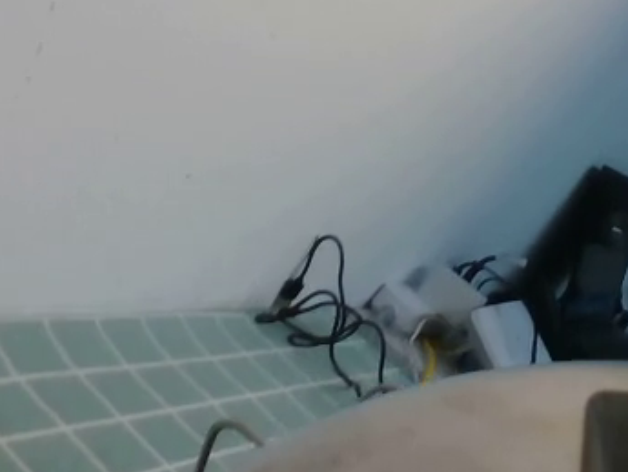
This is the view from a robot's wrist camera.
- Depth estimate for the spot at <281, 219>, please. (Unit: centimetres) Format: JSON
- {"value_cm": 82.2}
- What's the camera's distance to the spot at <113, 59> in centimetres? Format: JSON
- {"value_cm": 57.6}
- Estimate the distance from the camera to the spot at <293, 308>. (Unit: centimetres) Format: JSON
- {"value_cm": 97.4}
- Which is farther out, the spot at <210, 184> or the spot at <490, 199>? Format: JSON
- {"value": "spot at <490, 199>"}
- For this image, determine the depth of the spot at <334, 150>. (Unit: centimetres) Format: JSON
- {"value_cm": 81.2}
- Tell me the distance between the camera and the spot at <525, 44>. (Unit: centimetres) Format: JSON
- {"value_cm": 93.6}
